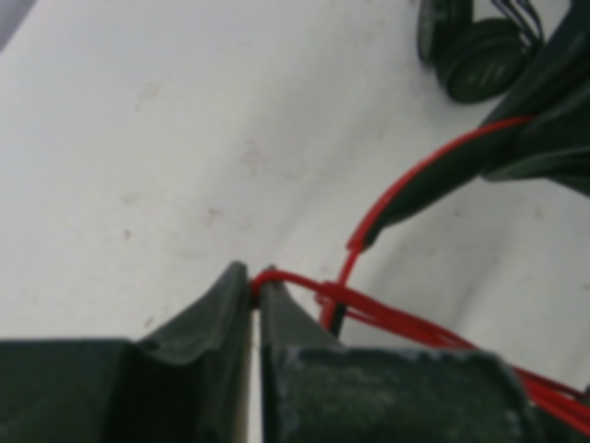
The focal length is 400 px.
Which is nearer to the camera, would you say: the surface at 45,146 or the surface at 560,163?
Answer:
surface at 560,163
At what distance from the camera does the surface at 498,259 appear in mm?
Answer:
360
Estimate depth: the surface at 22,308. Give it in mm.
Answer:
405
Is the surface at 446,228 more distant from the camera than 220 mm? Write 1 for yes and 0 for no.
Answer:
1
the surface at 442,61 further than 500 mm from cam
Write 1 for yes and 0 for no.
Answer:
0
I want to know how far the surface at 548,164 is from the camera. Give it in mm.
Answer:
168
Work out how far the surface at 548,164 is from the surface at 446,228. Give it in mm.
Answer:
207
